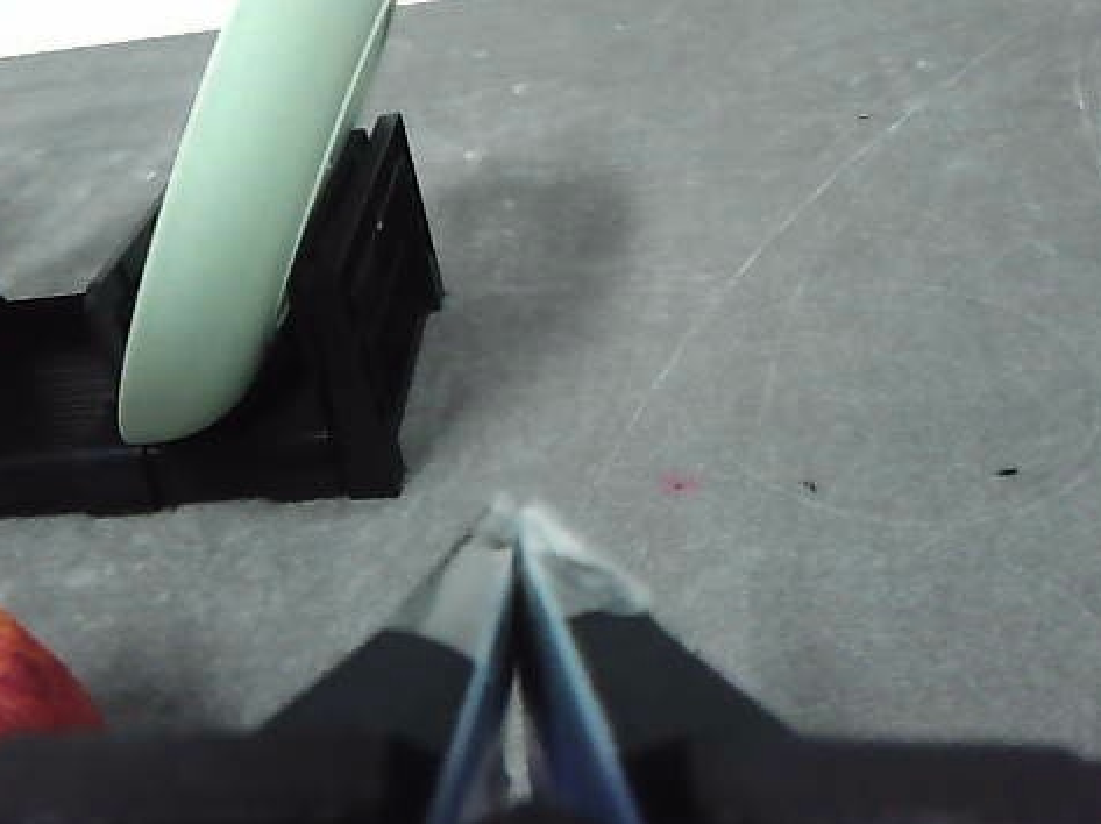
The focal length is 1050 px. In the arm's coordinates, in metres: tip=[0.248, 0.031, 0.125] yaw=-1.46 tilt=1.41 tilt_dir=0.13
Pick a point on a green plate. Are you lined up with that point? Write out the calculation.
Green plate: pixel (271, 159)
Spot straight below the gripper: below the image
Offset right in the image ~ -0.056 m
Offset up in the image ~ 0.123 m
Image right, in the arm's axes = (cos(yaw), sin(yaw)) = (cos(-1.46), sin(-1.46)) = (0.111, -0.994)
Image up, in the arm's axes = (-sin(yaw), cos(yaw)) = (0.994, 0.111)
Move = offset right * image right + offset up * image up = -0.056 * (0.111, -0.994) + 0.123 * (0.994, 0.111) = (0.116, 0.069) m
Target = tip + move = (0.248, 0.031) + (0.116, 0.069) = (0.364, 0.100) m
Distance to move = sqrt(0.116**2 + 0.069**2) = 0.135 m
Lined up (within 0.02 m)? 0.135 >= 0.02, so no
